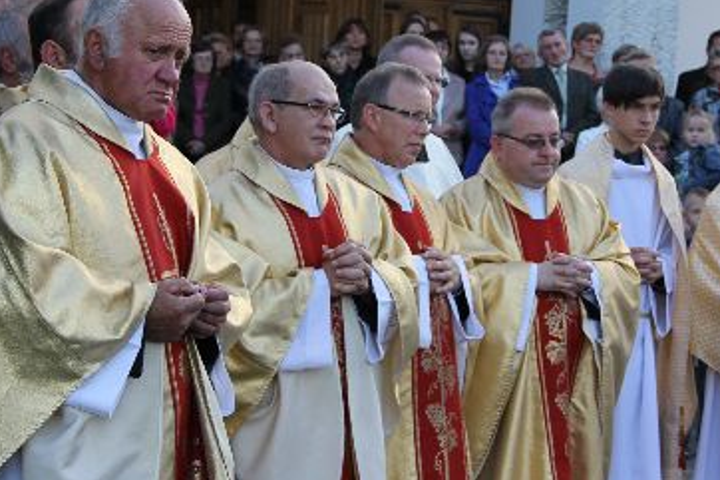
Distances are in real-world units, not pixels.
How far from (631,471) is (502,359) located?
94 cm

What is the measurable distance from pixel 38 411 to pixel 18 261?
1.15 ft

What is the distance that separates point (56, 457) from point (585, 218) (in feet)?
9.83

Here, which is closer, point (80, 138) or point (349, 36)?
point (80, 138)

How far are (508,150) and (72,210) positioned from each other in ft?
8.33

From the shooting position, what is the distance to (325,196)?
5756 millimetres

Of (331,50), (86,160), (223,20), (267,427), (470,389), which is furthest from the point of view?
(223,20)

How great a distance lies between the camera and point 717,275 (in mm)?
7185

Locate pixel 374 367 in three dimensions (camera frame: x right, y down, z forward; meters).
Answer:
(0.05, 0.40, 5.75)

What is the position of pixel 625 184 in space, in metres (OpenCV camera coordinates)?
(1.07, -0.22, 7.25)

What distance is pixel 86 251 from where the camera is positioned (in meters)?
4.43

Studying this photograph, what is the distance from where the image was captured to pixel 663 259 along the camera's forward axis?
23.5ft

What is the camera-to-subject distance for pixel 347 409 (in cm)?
560

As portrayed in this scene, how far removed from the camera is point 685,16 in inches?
633

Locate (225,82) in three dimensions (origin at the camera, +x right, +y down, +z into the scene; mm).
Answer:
(-954, -1118, 12888)

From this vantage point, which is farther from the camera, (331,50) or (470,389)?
(331,50)

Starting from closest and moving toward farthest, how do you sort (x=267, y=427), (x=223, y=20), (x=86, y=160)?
(x=86, y=160), (x=267, y=427), (x=223, y=20)

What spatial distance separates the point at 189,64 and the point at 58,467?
9.06 metres

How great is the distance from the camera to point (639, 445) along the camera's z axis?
23.1 feet

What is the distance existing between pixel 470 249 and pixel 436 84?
0.68m

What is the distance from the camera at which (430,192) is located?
6645 mm

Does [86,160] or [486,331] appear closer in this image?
[86,160]

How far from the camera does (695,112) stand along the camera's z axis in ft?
35.7
